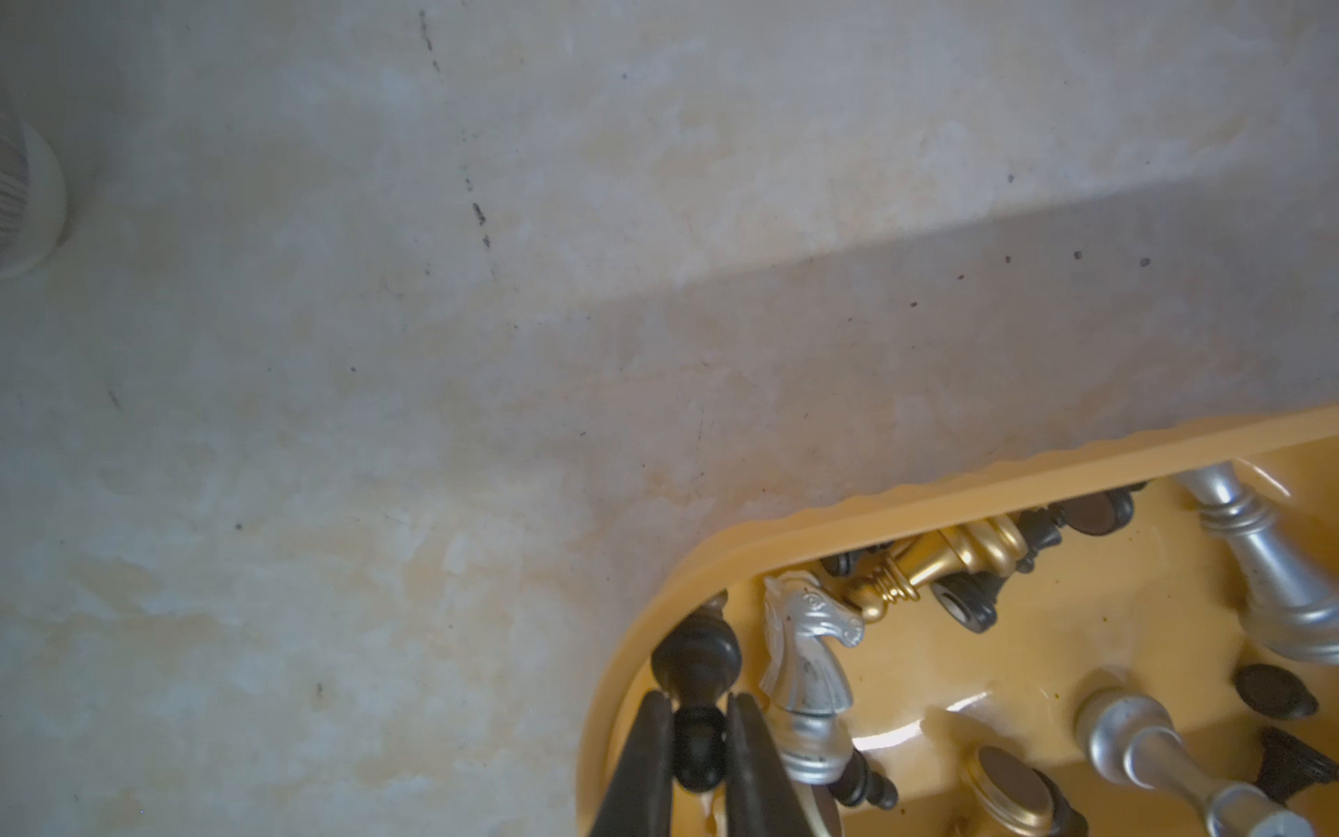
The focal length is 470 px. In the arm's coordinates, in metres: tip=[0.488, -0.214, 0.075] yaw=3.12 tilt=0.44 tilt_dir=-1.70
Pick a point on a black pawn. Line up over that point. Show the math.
Black pawn: at (697, 655)
Spot straight below the gripper: (681, 701)
Gap right in the image ~ 0.004 m
Gap up in the image ~ 0.008 m
Image right, in the arm's axes = (cos(yaw), sin(yaw)) = (cos(3.12), sin(3.12)) = (-1.000, 0.022)
Image up, in the arm's axes = (-sin(yaw), cos(yaw)) = (-0.022, -1.000)
Move = gap right * image right + gap up * image up = 0.004 * (-1.000, 0.022) + 0.008 * (-0.022, -1.000) = (-0.004, -0.008) m
Target = tip + move = (0.488, -0.214) + (-0.004, -0.008) = (0.484, -0.222) m
Distance to move = sqrt((-0.004)**2 + (-0.008)**2) = 0.009 m
Already lined up (within 0.02 m)? 0.009 < 0.02, so yes
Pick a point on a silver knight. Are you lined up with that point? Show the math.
Silver knight: at (804, 653)
Spot straight below the gripper: (681, 701)
Gap right in the image ~ 0.039 m
Gap up in the image ~ -0.010 m, ignoring height (the point only appears above the landing spot because of the viewpoint)
Image right, in the arm's axes = (cos(yaw), sin(yaw)) = (cos(3.12), sin(3.12)) = (-1.000, 0.022)
Image up, in the arm's axes = (-sin(yaw), cos(yaw)) = (-0.022, -1.000)
Move = gap right * image right + gap up * image up = 0.039 * (-1.000, 0.022) + (-0.010) * (-0.022, -1.000) = (-0.039, 0.011) m
Target = tip + move = (0.488, -0.214) + (-0.039, 0.011) = (0.449, -0.203) m
Distance to move = sqrt((-0.039)**2 + 0.011**2) = 0.041 m
Lined up (within 0.02 m)? 0.041 >= 0.02, so no
